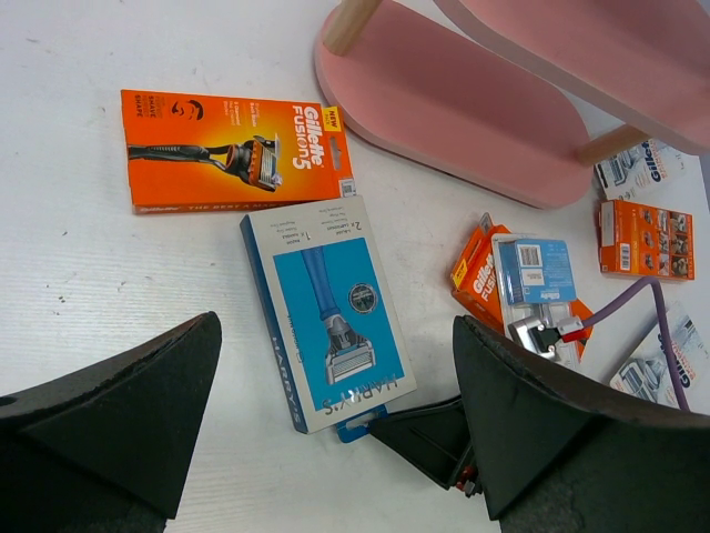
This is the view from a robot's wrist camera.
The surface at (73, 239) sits 33.7 cm from the camera.
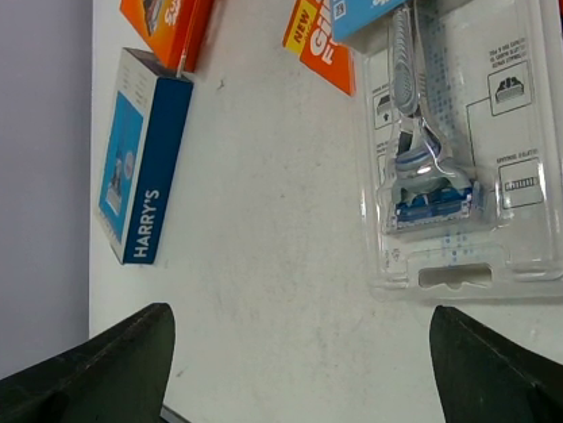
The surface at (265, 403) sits 36.3 cm from the camera.
